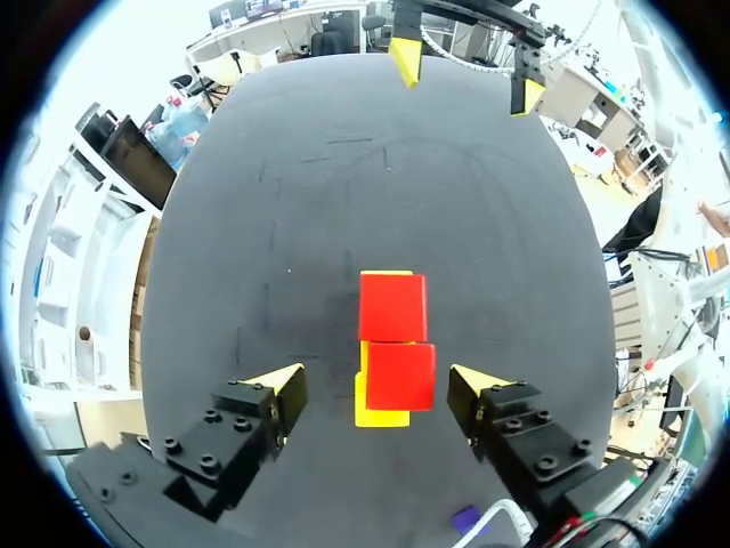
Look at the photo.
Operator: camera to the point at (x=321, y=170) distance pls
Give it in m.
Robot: 0.270 m.
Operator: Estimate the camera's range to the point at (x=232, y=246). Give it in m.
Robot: 0.241 m.
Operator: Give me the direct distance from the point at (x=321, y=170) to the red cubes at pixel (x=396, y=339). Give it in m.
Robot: 0.244 m.
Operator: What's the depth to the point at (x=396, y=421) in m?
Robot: 0.118 m.
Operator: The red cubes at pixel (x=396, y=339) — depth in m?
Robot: 0.104 m.
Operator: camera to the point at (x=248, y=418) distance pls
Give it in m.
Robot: 0.061 m.
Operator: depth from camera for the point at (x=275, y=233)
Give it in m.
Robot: 0.246 m.
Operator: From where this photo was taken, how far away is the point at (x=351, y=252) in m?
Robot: 0.240 m.
